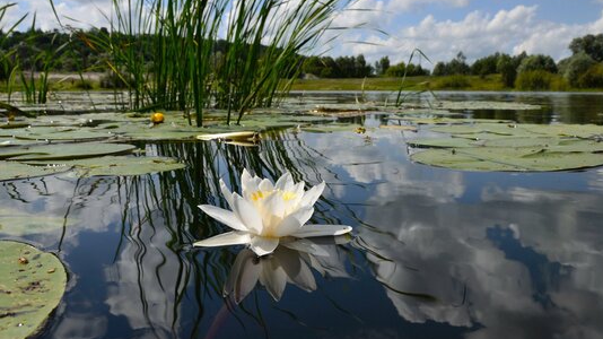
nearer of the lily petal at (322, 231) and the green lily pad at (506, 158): The lily petal
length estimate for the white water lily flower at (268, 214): 4.4 inches
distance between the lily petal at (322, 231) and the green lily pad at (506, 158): 15.3 inches
